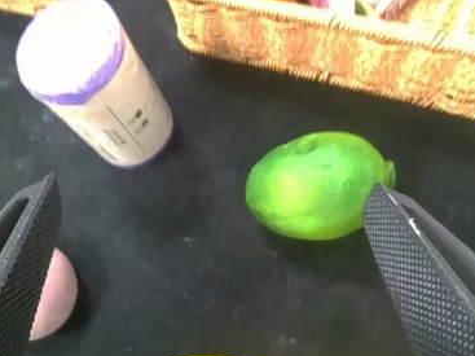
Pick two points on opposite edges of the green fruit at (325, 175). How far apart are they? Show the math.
Actual size ~ 6.9 cm
Edges: (276, 231), (359, 137)
Size in pixels = sqrt((359 - 276)**2 + (231 - 137)**2) = 125 px
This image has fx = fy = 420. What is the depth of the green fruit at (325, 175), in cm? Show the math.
Distance = focal length * actual size / size in pixels = 420 * 6.9 / 125 = 23.2 cm
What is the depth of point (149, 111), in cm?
27.6
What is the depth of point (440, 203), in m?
0.257
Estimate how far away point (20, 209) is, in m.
0.110
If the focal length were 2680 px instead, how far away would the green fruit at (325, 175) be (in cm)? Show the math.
Distance = focal length * actual size / size in pixels = 2680 * 6.9 / 125 = 147.9 cm
